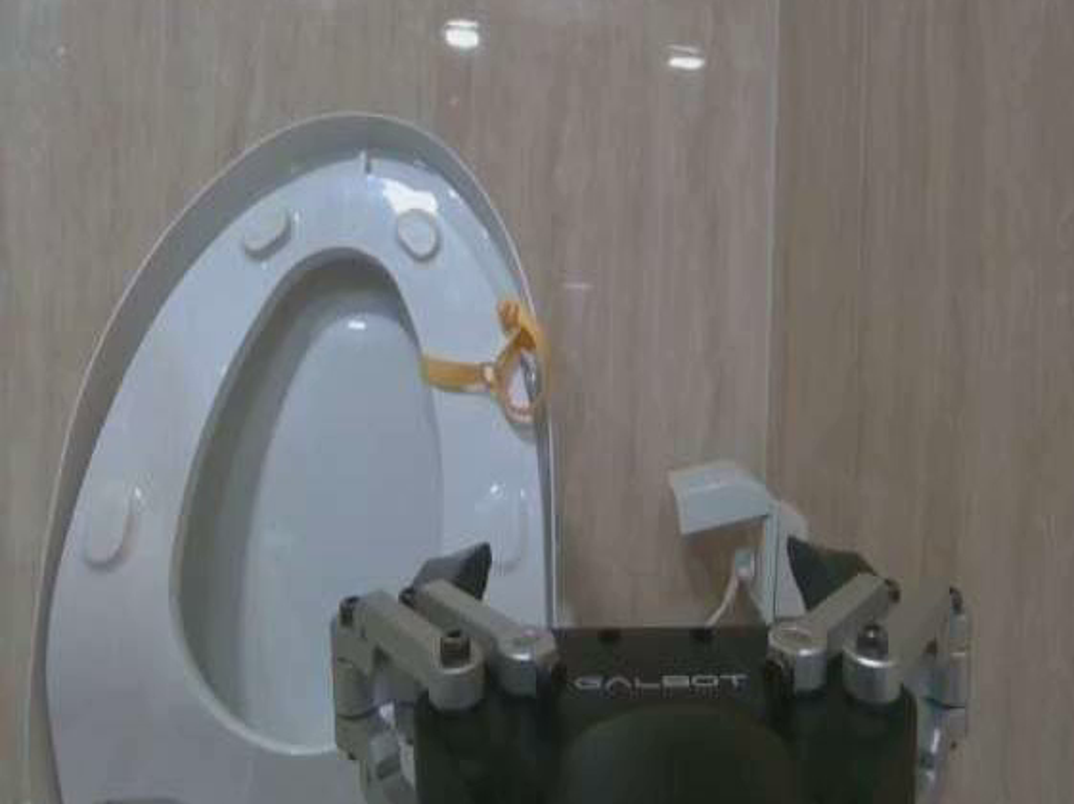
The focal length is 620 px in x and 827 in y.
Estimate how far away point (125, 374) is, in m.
0.476
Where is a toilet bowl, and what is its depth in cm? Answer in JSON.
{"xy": [265, 466], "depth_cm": 51.5}
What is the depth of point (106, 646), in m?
0.445
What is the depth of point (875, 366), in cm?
57.5
